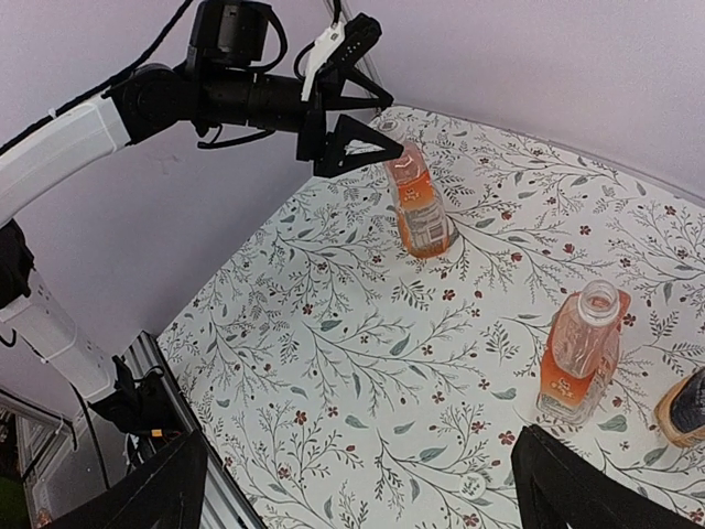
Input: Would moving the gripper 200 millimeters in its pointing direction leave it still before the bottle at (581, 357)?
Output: No
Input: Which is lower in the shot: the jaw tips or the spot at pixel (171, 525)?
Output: The spot at pixel (171, 525)
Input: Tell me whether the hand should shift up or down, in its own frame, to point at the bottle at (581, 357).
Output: down
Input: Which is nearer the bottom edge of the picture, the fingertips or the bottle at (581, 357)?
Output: The fingertips
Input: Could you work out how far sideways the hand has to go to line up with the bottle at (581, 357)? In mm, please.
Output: 160 right
